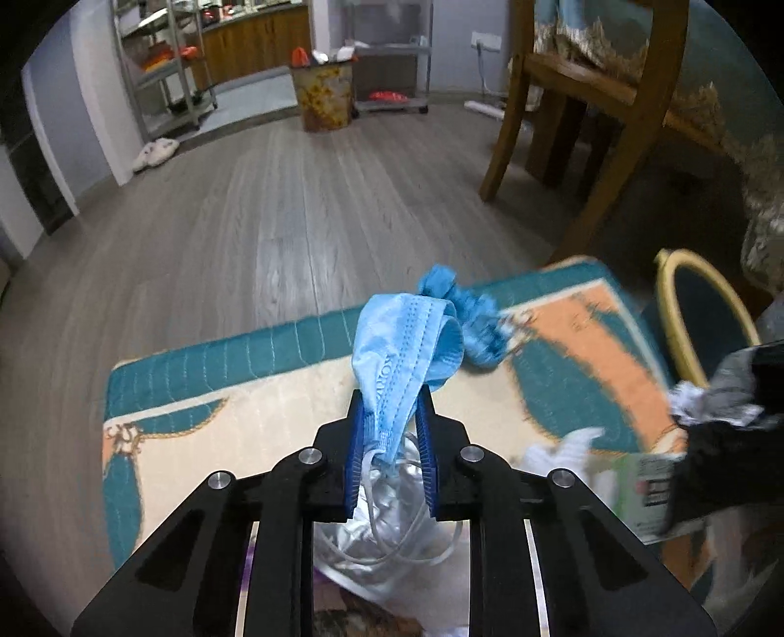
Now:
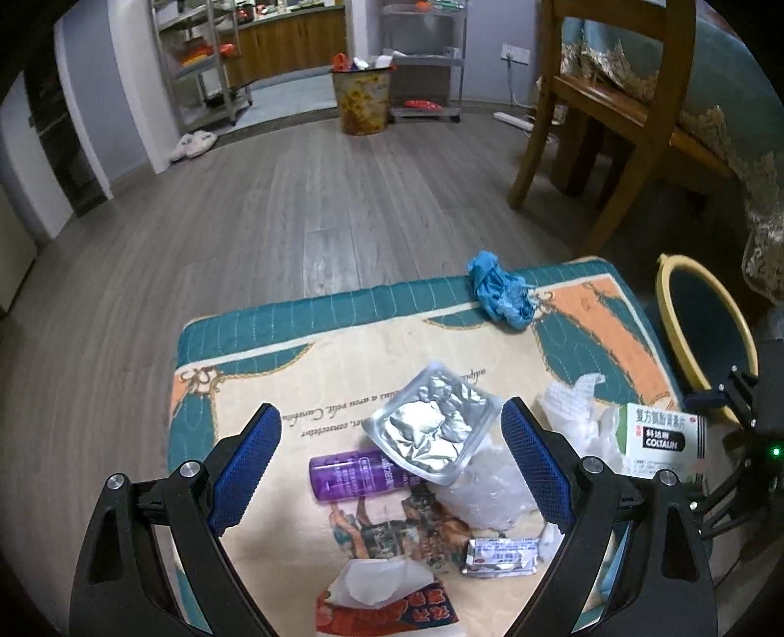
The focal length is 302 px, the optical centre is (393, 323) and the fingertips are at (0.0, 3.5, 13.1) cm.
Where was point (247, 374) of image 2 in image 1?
[164, 434]
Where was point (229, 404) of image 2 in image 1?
[150, 468]
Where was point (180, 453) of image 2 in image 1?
[114, 517]
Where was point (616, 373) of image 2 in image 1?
[613, 411]
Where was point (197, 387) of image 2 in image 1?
[121, 446]
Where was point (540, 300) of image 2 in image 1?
[515, 325]
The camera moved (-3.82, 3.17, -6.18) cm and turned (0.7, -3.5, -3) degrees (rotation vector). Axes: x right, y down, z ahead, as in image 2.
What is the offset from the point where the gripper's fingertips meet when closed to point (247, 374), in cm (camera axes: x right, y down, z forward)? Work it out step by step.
In image 1: (164, 434)
Lens distortion: too large to triangulate
Depth ~ 23.5 cm
Right of the camera ~ -12.5 cm
Down from the camera ~ 4.4 cm
Offset = (right, down, depth) - fingertips = (-12.5, 4.4, 23.5) - (0.0, 3.5, 13.1) = (-12.5, 0.9, 10.4) cm
If I closed now, would that point be between the fingertips? no
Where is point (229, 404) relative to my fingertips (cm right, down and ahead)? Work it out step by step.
In image 1: (150, 468)
Lens distortion: too large to triangulate
Depth ~ 22.0 cm
Right of the camera ~ -13.7 cm
Down from the camera ~ 6.8 cm
Offset = (right, down, depth) - fingertips = (-13.7, 6.8, 22.0) - (0.0, 3.5, 13.1) = (-13.7, 3.3, 8.9) cm
If I closed now, would that point be between the fingertips? no
